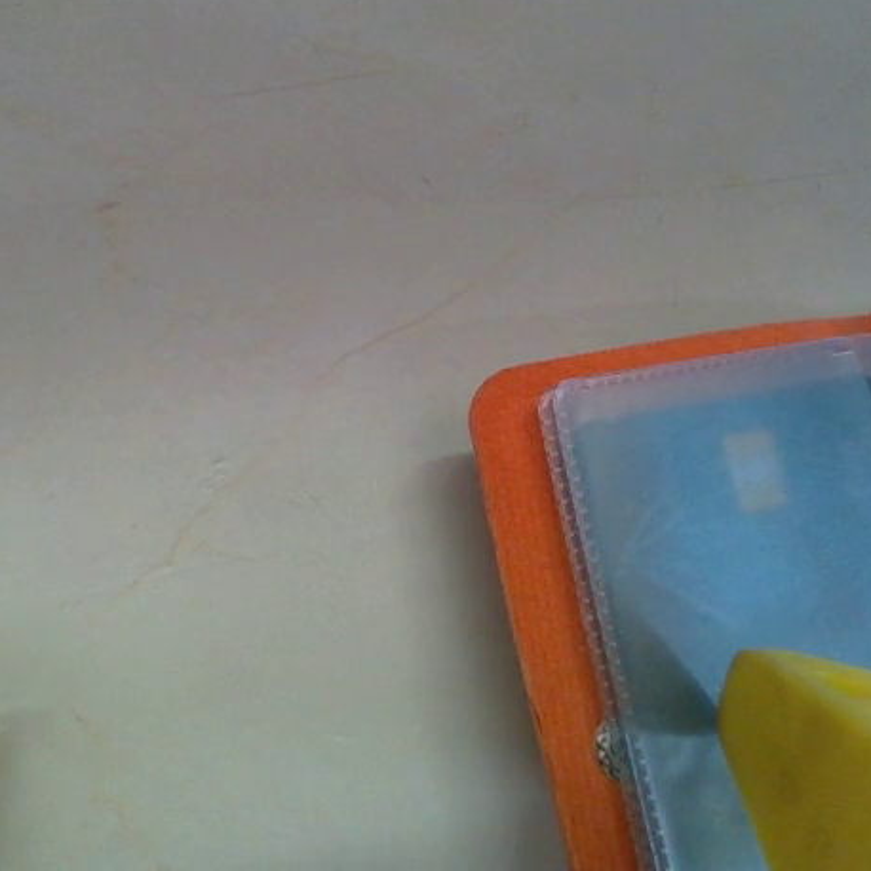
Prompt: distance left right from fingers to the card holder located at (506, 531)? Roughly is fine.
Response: right 2 centimeters

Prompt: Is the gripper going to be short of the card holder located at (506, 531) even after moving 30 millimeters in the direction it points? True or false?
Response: false

